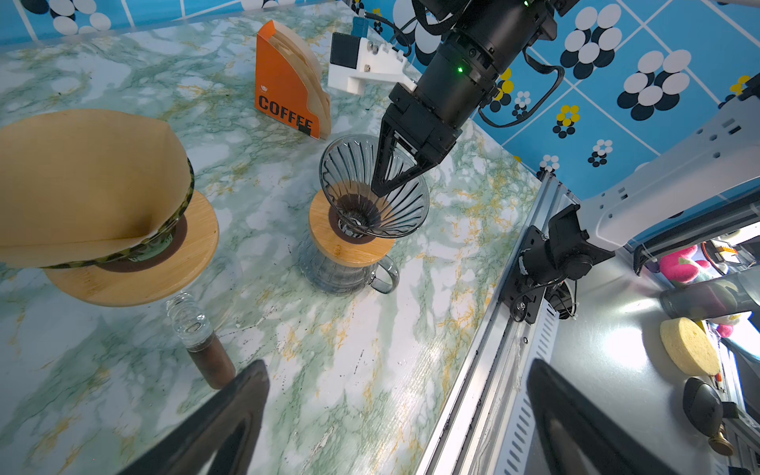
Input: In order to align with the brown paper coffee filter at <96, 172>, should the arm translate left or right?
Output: left
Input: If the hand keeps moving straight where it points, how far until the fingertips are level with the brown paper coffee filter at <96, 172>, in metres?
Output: 0.110
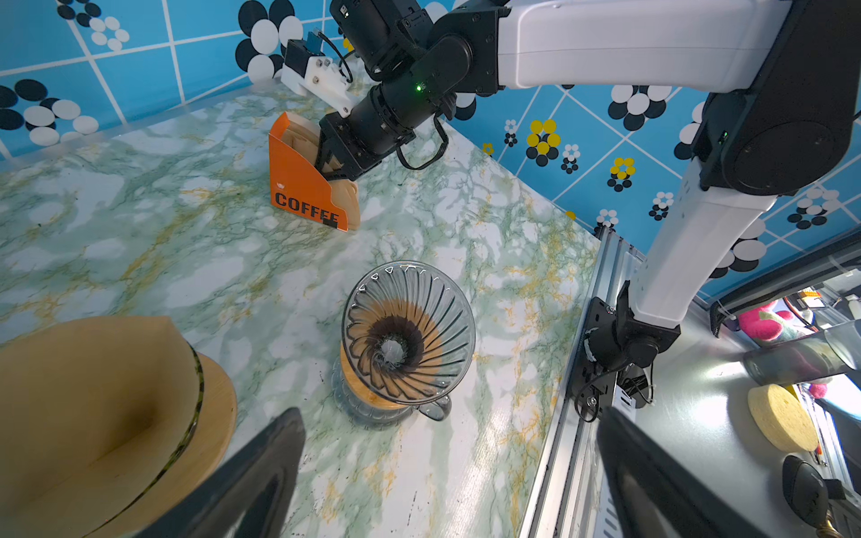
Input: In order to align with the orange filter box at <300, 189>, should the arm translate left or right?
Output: left
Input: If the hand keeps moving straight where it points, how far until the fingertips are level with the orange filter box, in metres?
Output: 0.341
